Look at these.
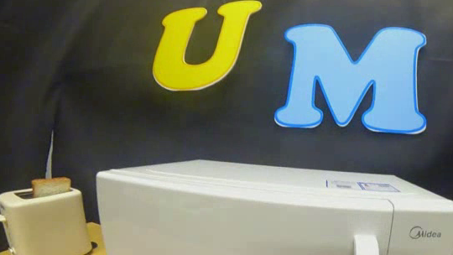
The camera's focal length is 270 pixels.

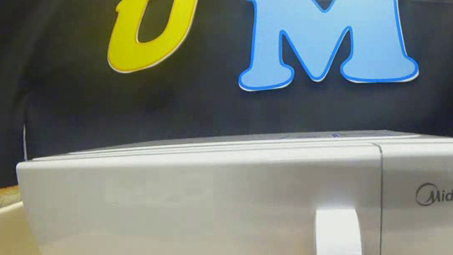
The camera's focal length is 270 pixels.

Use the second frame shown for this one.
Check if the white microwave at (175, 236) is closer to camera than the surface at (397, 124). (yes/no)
yes
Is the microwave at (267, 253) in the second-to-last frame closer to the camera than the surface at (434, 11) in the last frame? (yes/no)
yes
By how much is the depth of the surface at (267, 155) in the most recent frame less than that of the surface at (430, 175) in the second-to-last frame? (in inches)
12.5 inches
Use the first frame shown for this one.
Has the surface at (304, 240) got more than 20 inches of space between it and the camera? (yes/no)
no
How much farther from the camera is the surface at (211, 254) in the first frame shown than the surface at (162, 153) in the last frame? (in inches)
3.7 inches
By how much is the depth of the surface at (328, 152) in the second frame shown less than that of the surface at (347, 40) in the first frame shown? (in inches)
18.5 inches
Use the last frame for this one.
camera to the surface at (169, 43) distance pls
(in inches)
23.9 inches
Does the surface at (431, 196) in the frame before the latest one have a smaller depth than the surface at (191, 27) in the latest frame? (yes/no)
yes
